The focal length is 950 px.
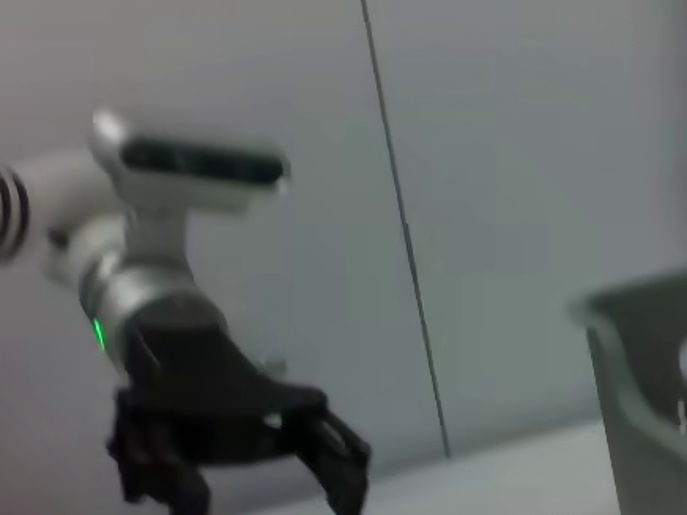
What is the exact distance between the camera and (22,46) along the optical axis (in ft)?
2.42

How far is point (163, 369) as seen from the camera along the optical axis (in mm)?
497

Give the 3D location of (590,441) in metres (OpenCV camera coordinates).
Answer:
(0.212, 0.159, 0.806)

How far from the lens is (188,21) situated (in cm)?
74.7

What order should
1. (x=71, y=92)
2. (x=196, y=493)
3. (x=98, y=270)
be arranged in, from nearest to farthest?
(x=196, y=493) < (x=98, y=270) < (x=71, y=92)

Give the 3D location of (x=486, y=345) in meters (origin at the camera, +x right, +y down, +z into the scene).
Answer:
(0.124, 0.076, 0.819)

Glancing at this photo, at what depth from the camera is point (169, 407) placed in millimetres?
474

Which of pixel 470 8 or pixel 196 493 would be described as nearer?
pixel 196 493

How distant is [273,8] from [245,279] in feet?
0.70

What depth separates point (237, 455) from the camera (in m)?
0.49

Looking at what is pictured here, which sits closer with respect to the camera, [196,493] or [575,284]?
[196,493]

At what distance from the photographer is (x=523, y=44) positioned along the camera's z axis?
0.78 metres

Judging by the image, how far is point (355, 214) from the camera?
2.583ft

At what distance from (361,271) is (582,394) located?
0.23 m

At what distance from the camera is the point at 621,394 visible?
1.292ft

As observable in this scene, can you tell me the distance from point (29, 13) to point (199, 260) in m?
0.22

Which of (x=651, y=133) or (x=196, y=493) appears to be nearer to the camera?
(x=196, y=493)

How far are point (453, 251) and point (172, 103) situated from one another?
10.03 inches

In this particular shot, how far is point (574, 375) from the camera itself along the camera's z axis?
831 mm

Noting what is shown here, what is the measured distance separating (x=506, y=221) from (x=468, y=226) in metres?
0.03

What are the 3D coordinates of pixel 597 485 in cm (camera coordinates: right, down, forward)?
(19.3, 17.3, 70.8)

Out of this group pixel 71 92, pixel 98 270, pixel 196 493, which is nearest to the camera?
pixel 196 493

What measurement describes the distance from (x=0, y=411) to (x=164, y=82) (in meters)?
0.29
